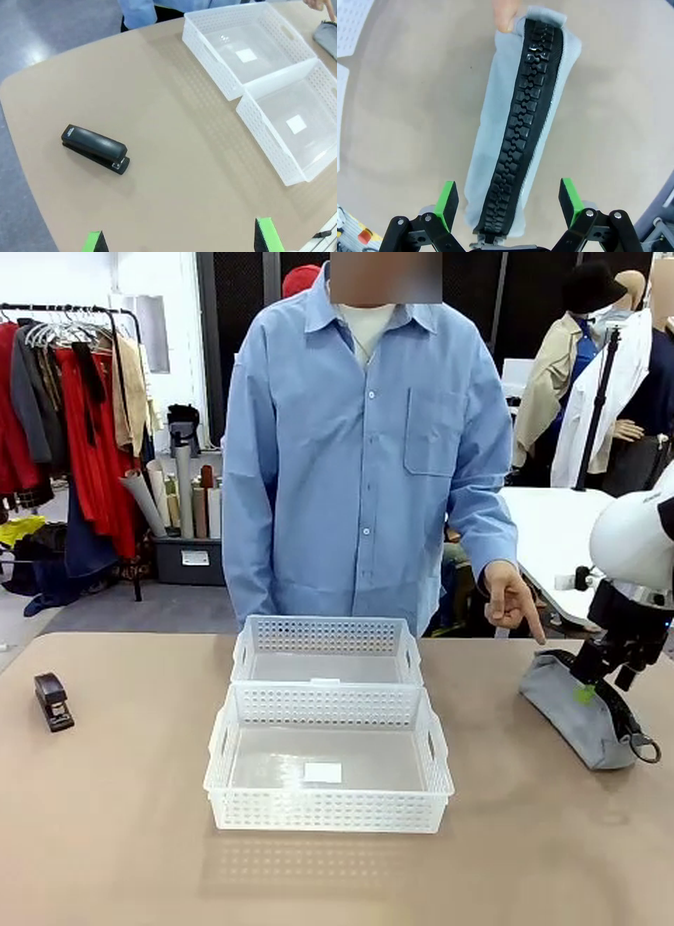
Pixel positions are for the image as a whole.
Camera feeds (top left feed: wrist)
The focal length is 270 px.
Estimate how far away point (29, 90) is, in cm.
48.2
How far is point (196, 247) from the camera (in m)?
0.433
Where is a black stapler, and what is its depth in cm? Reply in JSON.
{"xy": [96, 148], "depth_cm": 40.7}
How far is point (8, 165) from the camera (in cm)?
132.8
